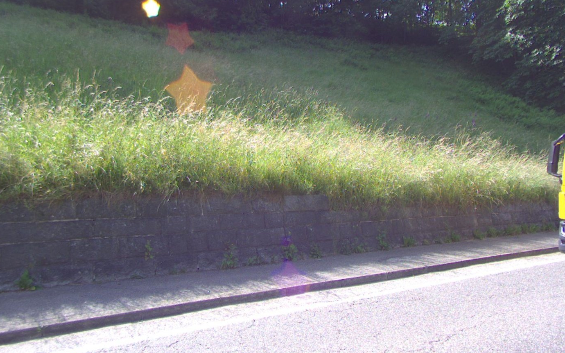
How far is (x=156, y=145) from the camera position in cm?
682

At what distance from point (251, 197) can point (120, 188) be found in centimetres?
235

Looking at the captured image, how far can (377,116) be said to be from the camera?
800 inches

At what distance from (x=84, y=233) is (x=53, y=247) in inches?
17.3

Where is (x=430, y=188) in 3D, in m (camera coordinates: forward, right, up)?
(10.06, 3.59, -0.28)

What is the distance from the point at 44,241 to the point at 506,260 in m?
8.09

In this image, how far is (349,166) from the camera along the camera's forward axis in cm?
859

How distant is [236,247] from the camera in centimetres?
693

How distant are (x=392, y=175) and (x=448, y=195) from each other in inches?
75.1

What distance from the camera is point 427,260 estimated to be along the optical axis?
24.6 ft

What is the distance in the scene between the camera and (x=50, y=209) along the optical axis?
5451mm

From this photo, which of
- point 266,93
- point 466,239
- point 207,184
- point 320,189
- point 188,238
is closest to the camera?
point 188,238

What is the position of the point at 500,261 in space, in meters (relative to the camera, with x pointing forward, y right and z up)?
(7.93, 4.12, -1.54)

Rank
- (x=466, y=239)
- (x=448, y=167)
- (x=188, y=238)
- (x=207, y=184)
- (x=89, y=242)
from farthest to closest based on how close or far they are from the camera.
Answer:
(x=448, y=167), (x=466, y=239), (x=207, y=184), (x=188, y=238), (x=89, y=242)

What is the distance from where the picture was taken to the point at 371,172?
31.8ft

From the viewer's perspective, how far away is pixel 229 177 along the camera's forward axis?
7.35 metres

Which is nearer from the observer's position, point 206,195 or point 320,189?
point 206,195

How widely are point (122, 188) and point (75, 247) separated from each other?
105 centimetres

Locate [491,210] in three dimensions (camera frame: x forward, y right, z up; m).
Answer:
(10.56, 5.26, -0.83)

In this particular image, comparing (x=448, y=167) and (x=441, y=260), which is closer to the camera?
(x=441, y=260)

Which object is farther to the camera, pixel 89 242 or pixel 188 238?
pixel 188 238

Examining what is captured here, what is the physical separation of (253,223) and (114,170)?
8.35ft

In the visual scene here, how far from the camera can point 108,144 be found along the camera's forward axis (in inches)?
256
